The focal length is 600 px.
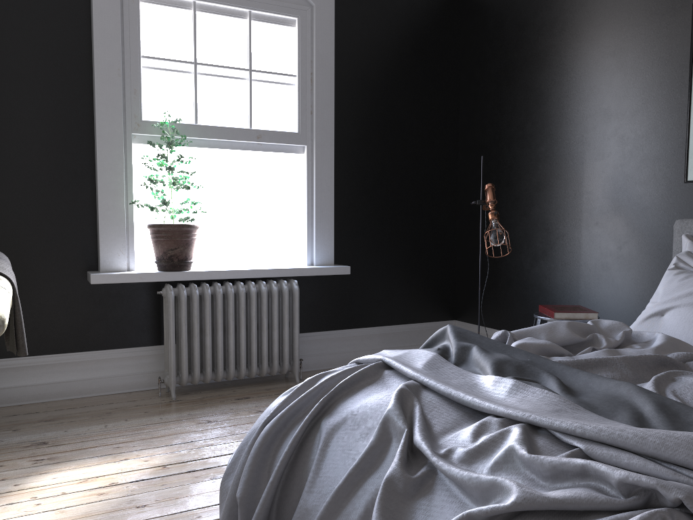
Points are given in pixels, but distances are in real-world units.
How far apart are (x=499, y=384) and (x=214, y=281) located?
3174mm

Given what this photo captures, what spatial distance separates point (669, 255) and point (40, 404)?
14.3ft

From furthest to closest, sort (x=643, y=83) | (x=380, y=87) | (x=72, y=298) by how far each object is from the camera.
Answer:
1. (x=380, y=87)
2. (x=72, y=298)
3. (x=643, y=83)

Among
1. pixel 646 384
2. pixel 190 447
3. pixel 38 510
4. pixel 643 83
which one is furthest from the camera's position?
pixel 643 83

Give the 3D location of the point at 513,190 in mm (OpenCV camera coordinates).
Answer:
(1426, -693, 5108)

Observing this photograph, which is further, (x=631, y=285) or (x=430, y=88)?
(x=430, y=88)

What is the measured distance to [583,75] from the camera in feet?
14.5

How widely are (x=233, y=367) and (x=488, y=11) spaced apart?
377cm

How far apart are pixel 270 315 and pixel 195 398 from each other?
2.75 feet

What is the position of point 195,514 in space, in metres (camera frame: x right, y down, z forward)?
(-0.65, 1.05, 2.59)

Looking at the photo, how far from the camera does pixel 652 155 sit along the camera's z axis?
396 centimetres

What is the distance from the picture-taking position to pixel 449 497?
1.56m

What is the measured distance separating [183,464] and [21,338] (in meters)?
1.03

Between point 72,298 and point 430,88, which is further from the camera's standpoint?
point 430,88

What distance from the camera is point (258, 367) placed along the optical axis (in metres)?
4.68

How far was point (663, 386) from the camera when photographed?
2108mm

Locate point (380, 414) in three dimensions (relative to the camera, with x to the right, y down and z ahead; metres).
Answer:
(0.12, 0.48, 2.04)

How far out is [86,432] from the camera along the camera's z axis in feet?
11.8

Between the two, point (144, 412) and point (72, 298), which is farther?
point (72, 298)

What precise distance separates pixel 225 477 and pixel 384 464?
860mm

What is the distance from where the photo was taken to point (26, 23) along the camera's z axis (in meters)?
4.05

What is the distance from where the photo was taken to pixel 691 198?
12.2 feet

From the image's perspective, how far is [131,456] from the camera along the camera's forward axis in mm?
3245
